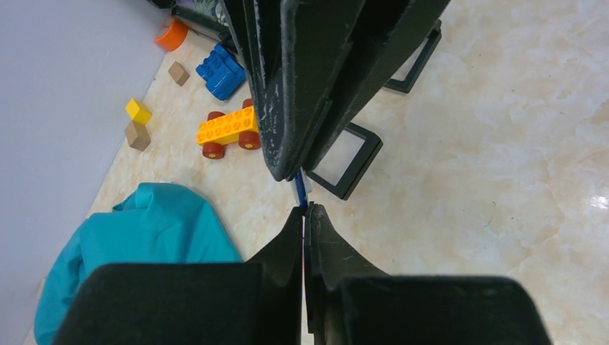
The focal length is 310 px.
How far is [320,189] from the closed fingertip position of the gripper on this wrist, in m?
0.18

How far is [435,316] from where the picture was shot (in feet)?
0.10

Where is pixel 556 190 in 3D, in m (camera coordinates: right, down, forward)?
(0.180, 0.013, 0.223)

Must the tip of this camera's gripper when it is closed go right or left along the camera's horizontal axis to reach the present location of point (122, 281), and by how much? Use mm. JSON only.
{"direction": "left", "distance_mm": 20}

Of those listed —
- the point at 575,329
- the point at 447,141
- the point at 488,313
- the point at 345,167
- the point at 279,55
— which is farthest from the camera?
the point at 345,167

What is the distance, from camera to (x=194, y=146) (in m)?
0.46

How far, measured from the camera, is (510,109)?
0.26m

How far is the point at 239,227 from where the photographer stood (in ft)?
1.21

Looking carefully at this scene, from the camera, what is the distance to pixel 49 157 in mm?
509

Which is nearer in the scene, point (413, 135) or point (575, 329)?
point (575, 329)

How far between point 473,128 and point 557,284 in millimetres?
131

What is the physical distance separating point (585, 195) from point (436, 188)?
0.324ft

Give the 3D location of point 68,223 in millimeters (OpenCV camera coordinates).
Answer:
(-436, 93, 555)

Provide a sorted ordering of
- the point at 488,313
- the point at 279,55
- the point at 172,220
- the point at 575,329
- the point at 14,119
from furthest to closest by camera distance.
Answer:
the point at 14,119 > the point at 172,220 > the point at 575,329 > the point at 279,55 > the point at 488,313

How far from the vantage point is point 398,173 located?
0.29 metres

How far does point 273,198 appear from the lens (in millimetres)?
355

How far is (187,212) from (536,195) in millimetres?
345

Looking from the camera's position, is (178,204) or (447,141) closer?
(447,141)

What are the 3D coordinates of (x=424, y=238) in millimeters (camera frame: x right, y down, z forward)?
(96, 55, 259)

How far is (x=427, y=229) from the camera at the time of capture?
0.852 feet

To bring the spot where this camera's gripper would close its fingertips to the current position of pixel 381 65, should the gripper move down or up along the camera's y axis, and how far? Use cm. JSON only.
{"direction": "up", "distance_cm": 5.3}

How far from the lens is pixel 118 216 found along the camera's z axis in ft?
1.21

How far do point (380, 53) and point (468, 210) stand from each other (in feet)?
0.66

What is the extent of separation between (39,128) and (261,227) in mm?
425

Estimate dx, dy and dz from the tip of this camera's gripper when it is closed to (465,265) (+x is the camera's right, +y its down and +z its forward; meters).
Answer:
(0.120, 0.052, 0.088)

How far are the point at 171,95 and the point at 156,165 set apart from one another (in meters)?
0.13

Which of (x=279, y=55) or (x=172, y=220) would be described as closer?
(x=279, y=55)
